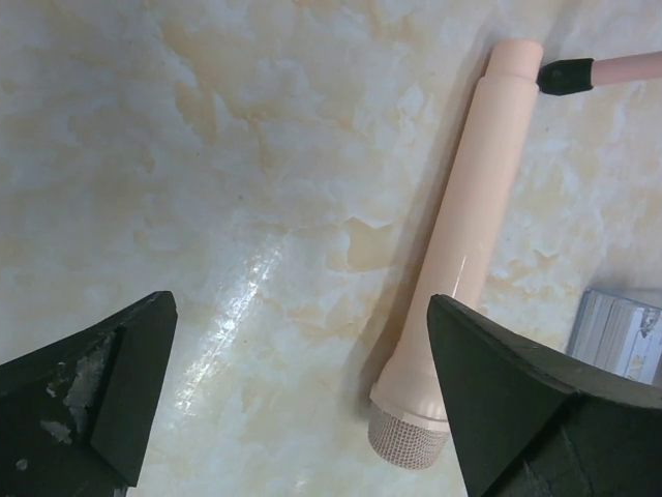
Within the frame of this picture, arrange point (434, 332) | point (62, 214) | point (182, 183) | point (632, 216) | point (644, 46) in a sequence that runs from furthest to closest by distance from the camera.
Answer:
point (632, 216), point (644, 46), point (182, 183), point (62, 214), point (434, 332)

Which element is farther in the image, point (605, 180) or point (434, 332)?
point (605, 180)

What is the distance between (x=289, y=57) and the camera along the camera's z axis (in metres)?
0.200

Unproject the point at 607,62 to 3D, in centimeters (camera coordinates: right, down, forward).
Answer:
(15.0, -10.1, 25.3)

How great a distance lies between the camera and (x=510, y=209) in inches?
11.48

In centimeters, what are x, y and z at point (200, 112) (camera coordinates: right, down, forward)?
(-5.6, -5.8, 18.7)

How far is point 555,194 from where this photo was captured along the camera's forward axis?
1.018 feet

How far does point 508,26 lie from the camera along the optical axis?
25.7cm

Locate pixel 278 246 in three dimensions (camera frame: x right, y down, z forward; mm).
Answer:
(-26, -1, 219)

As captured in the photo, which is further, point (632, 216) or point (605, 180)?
point (632, 216)

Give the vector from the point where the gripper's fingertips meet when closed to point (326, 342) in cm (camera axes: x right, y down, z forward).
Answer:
(0.8, 3.2, 9.8)

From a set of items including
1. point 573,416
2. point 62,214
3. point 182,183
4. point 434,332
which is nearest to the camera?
point 573,416

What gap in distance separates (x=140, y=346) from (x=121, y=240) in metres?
0.084

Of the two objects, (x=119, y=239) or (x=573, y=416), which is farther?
(x=119, y=239)

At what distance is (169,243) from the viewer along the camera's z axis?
193mm

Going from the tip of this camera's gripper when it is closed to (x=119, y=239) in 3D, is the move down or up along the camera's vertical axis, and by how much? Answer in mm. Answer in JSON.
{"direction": "up", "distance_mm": 23}

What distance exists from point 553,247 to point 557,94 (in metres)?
0.105

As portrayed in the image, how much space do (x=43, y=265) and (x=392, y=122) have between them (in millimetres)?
176

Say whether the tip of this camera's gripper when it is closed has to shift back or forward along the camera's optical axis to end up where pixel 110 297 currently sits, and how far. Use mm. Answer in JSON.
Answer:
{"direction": "forward", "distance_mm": 37}

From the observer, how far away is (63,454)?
0.078 metres

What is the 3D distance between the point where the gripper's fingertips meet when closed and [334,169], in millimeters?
97

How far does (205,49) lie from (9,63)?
0.237 ft

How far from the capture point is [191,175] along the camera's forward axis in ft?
0.627

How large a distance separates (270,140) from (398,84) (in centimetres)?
7.6

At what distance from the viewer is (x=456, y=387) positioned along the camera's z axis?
12.3 centimetres

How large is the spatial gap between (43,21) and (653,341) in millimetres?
422

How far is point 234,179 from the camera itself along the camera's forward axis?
201 mm
